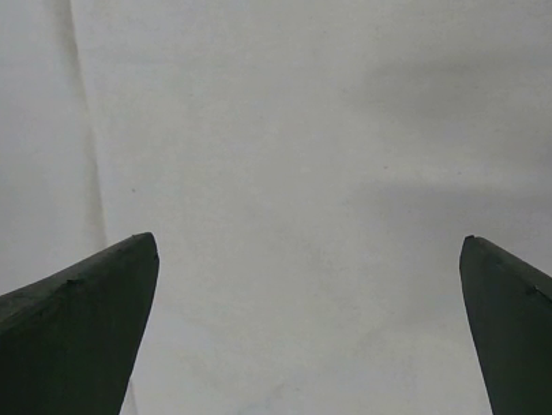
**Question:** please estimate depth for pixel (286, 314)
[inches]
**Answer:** 10.3 inches

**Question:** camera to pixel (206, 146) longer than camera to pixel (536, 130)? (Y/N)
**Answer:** Y

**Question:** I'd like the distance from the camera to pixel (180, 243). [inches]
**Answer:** 11.0 inches

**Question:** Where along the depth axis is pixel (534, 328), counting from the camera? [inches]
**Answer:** 3.7 inches

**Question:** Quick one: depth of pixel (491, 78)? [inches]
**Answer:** 7.2 inches

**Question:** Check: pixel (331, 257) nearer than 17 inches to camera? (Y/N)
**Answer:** Y

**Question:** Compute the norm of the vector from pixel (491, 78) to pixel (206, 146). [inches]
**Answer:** 5.1 inches

